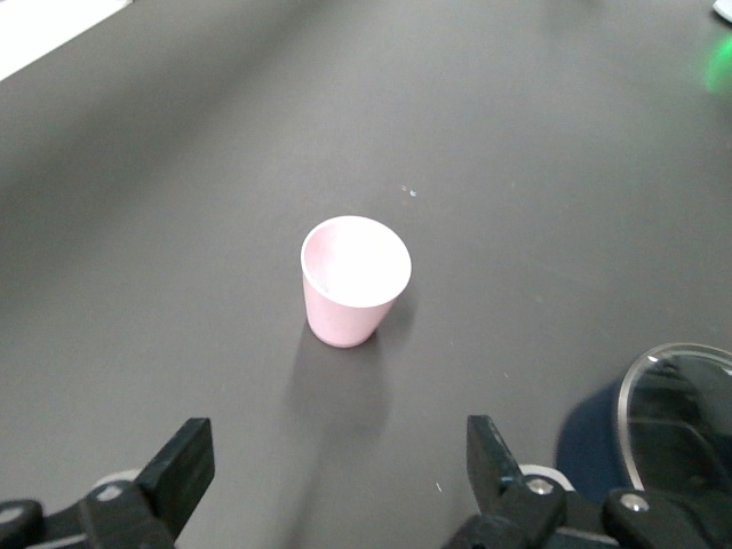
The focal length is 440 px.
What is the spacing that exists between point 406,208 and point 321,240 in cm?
15.8

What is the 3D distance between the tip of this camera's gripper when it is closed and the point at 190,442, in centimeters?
5.5

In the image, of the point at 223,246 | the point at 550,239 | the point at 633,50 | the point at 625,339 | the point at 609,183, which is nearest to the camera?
the point at 223,246

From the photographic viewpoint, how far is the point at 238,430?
11.82 inches

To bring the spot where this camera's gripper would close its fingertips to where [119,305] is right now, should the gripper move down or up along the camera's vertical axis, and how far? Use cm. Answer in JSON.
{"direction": "up", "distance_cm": 4.2}

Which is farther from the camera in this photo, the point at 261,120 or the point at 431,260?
the point at 261,120

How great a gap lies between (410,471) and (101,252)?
29.6 cm

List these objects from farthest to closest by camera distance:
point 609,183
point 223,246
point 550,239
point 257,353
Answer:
1. point 609,183
2. point 550,239
3. point 223,246
4. point 257,353

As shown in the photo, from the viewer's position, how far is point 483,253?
437 mm

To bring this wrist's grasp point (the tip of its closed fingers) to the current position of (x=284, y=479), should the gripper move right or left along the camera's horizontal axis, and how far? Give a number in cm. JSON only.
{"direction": "left", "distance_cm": 4.6}

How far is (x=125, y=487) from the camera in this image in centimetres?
10.8

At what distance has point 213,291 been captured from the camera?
35.8cm

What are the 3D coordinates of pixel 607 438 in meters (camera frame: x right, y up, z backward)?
(0.153, -0.103, -0.283)

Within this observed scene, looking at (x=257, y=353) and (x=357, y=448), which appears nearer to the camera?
(x=357, y=448)

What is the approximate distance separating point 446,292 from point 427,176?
0.15 meters

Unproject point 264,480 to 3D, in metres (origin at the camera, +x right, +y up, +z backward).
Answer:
(-0.068, -0.131, -0.286)

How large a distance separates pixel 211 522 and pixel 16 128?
403 mm

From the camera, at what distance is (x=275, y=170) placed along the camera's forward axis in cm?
44.8

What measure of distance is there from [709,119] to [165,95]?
789mm

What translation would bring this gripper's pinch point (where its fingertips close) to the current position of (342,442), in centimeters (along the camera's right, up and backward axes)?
(-0.9, -5.2, -14.5)

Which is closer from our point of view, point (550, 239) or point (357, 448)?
point (357, 448)

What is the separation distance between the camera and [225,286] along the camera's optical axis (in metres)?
0.36

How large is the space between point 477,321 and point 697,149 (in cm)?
50.1

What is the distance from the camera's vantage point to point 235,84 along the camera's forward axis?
0.52m

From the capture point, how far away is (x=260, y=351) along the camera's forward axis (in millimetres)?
336

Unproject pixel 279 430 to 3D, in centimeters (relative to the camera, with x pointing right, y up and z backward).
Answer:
(-6.2, -10.5, -30.5)

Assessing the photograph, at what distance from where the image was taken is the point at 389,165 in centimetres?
48.5
